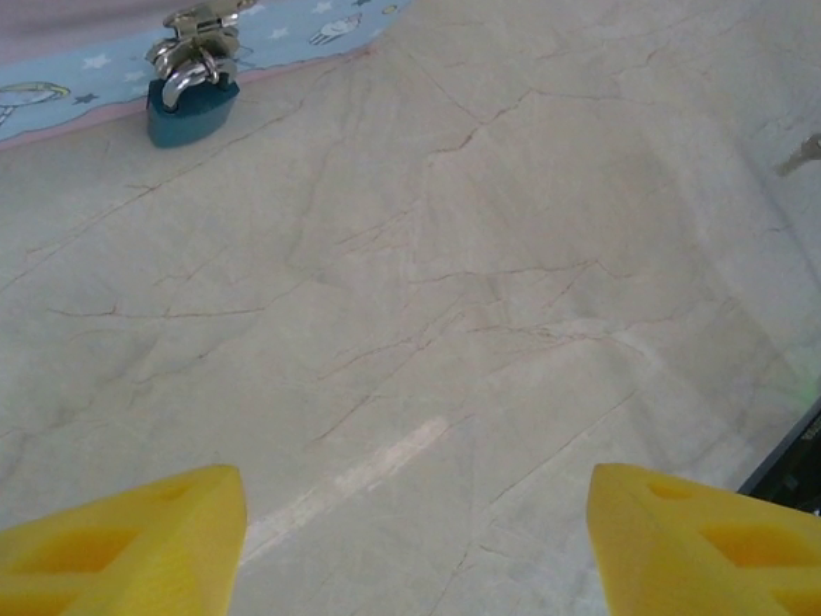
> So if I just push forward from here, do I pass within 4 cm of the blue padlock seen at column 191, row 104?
no
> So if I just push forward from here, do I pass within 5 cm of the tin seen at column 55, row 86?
no
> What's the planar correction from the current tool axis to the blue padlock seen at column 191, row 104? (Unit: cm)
left 6.2; up 5.1
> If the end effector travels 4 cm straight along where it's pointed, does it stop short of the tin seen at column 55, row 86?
yes
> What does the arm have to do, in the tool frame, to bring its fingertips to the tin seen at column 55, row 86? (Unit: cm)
left 8.3; up 5.8; forward 6.6
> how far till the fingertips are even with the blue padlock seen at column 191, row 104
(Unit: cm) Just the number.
9.1
